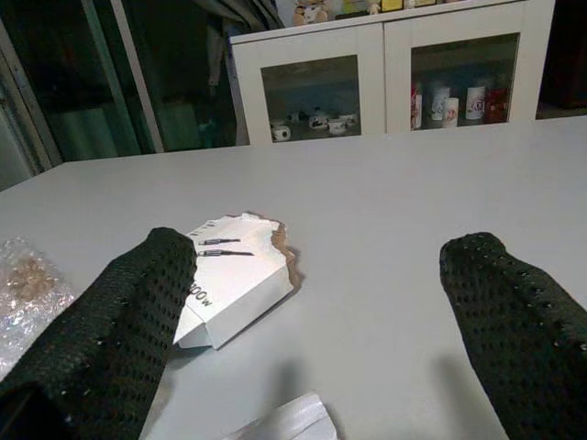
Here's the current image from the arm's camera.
Determine whether the spot at pixel (64, 291) is positioned farther from the camera than the spot at pixel (406, 84).
Answer:
Nope.
Checking: how far is the spot at pixel (116, 323) from my camera right now? Tell me briefly.
Answer:
The depth is 6.1 centimeters.
So how far is the spot at pixel (116, 323) from the spot at pixel (406, 84)? Tell me briefly.
Answer:
Straight line: 91.8 centimeters.
So which is further, the spot at pixel (141, 258) or the spot at pixel (251, 27)? Tell me briefly.
Answer:
The farther one is the spot at pixel (251, 27).
What's the difference between how far the spot at pixel (375, 131) is and how far the spot at pixel (389, 340) is from the camera? Tell me briefly.
Answer:
It's 72.8 centimeters farther away.
Can you estimate how far the spot at pixel (375, 131) is from the spot at pixel (389, 340)? Tell me briefly.
Answer:
I get 79.5 centimeters.
how far apart the spot at pixel (141, 258) and the spot at pixel (64, 291)
Tell me briefly.
Answer:
~19.9 centimeters
